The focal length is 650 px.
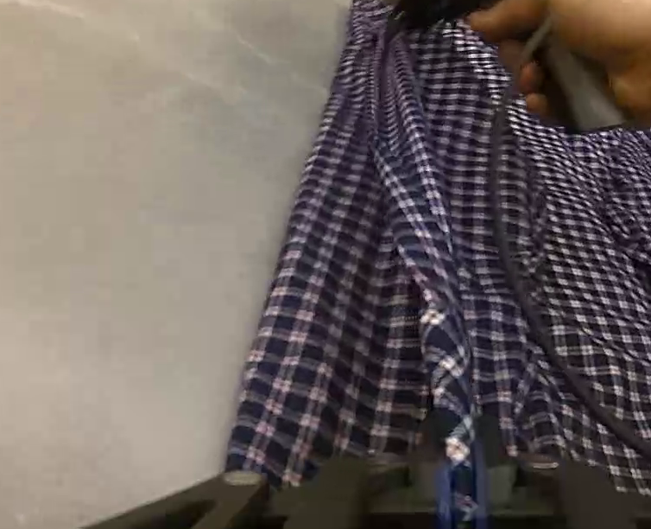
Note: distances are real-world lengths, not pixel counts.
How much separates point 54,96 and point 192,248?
115mm

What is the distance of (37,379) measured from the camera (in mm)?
165

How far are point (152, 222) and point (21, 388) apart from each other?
9.0cm

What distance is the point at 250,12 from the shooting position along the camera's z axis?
455 millimetres

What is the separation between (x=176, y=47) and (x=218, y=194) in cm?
14.6

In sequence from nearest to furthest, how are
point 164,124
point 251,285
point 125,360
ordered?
point 125,360, point 251,285, point 164,124

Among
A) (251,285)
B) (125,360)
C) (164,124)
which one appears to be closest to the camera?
(125,360)

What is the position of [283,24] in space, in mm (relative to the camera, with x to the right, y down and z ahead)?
(-37, -179, 464)

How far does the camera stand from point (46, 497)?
14.0 centimetres

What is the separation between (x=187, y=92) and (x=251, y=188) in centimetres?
8.5

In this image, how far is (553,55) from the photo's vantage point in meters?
0.30

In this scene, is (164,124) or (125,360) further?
(164,124)

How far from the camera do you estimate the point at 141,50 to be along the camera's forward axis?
0.34 metres

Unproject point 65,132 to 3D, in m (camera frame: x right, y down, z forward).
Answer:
(-0.113, -0.055, 0.257)

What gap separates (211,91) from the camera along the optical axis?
334 mm

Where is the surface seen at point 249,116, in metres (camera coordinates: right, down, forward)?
(-0.041, -0.076, 0.327)

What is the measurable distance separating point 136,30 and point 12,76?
10.7 centimetres

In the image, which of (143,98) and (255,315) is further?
(143,98)

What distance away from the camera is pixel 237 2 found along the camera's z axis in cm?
46.7

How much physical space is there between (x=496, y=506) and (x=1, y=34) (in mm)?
331

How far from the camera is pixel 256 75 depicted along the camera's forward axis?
36.9 centimetres

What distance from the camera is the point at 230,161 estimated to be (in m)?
0.29
